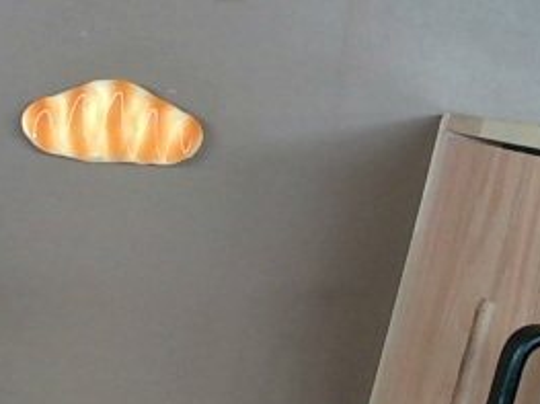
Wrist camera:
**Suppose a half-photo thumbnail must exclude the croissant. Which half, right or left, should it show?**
right

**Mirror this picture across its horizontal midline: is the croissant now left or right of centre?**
left

